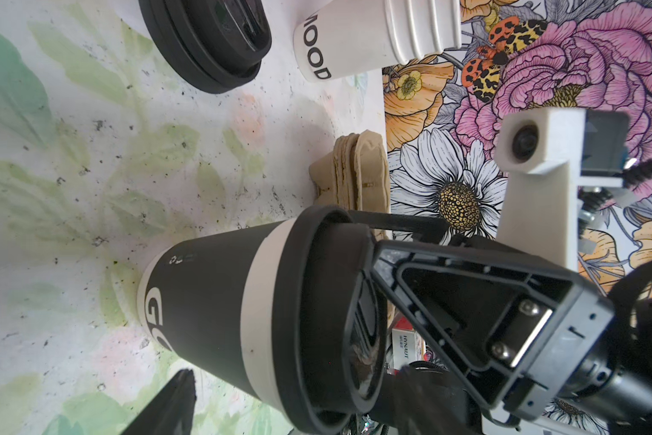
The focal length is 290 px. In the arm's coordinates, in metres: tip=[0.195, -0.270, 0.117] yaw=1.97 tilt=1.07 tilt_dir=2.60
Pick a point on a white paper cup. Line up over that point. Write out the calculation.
White paper cup: at (393, 20)
Spot straight below the gripper: (276, 379)
Offset right in the image ≈ 0.172 m
Offset up in the image ≈ 0.235 m
Image right, in the arm's axes = (cos(yaw), sin(yaw)) = (cos(1.97), sin(1.97)) = (-0.389, 0.921)
Image up, in the arm's axes = (-sin(yaw), cos(yaw)) = (-0.921, -0.389)
Move = offset right × image right + offset up × image up = 0.172 × (-0.389, 0.921) + 0.235 × (-0.921, -0.389) = (-0.283, 0.067) m
New position = tip + move = (0.195, -0.270) + (-0.283, 0.067) = (-0.088, -0.203) m
Length of the move = √((-0.283)² + 0.067²) = 0.291 m
Lined up already (within 0.02 m)? 0.291 ≥ 0.02, so no
